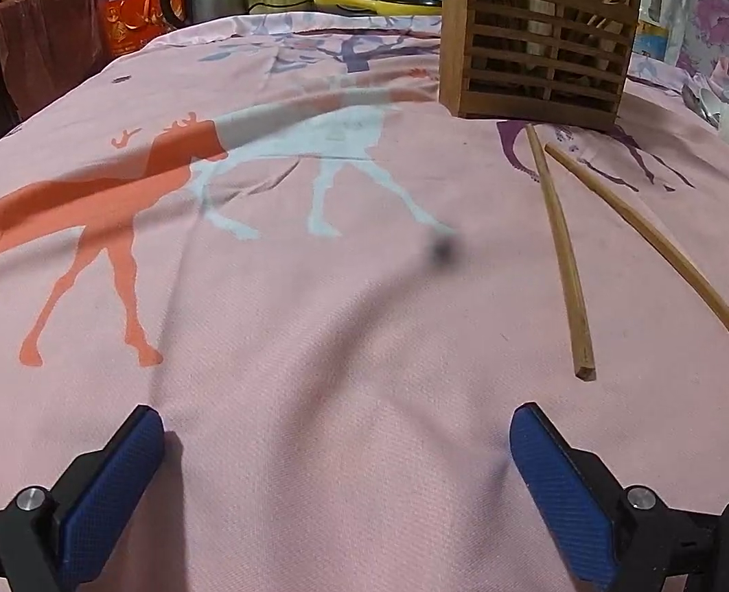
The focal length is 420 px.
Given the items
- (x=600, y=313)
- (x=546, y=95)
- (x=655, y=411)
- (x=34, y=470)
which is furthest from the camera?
(x=546, y=95)

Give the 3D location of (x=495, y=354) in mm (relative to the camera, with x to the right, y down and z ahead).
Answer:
(43, 19, 133)

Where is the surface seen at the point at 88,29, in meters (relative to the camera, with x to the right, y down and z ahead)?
(-1.266, -1.252, 1.363)

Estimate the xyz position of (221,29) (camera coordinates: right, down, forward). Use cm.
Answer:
(-21.3, -40.9, 52.4)

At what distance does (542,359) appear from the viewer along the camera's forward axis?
0.132 metres

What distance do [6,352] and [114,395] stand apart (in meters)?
0.060

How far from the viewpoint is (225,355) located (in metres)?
0.129

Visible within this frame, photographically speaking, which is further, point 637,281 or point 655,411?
point 637,281

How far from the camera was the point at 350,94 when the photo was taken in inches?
11.11

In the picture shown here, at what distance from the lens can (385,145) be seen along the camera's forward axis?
237 mm

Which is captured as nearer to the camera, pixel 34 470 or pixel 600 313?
pixel 34 470

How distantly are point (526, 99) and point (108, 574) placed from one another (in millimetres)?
341

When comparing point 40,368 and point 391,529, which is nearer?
point 391,529

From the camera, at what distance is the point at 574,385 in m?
0.124

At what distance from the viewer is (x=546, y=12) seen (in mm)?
225

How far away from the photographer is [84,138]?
0.255 metres

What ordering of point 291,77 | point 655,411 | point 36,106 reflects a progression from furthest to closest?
point 36,106 → point 291,77 → point 655,411

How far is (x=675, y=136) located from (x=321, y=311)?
0.387 m

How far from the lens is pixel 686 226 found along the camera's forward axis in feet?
0.655

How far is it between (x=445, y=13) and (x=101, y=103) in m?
0.322

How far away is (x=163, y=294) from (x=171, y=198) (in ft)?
0.230

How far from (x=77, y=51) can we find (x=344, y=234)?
2025 mm

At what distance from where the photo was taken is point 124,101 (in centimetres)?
31.4
